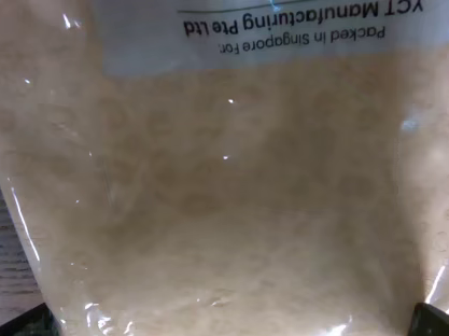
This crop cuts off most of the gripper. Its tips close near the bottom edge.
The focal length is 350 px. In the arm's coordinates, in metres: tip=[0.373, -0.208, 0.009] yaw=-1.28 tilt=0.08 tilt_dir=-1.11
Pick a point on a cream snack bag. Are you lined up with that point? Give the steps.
Cream snack bag: at (284, 165)
Going straight down, the gripper lands at: (236, 321)
Gap right in the image ≈ 0.010 m
Gap up in the image ≈ 0.044 m
Image right, in the arm's axes = (cos(yaw), sin(yaw)) = (cos(-1.28), sin(-1.28)) = (0.287, -0.958)
Image up, in the arm's axes = (-sin(yaw), cos(yaw)) = (0.958, 0.287)
Move = gap right × image right + gap up × image up = 0.010 × (0.287, -0.958) + 0.044 × (0.958, 0.287) = (0.045, 0.003) m
Goal = tip + move = (0.373, -0.208) + (0.045, 0.003) = (0.418, -0.205) m
Length of the move = √(0.045² + 0.003²) = 0.045 m
Lined up (within 0.02 m)? 0.045 ≥ 0.02, so no
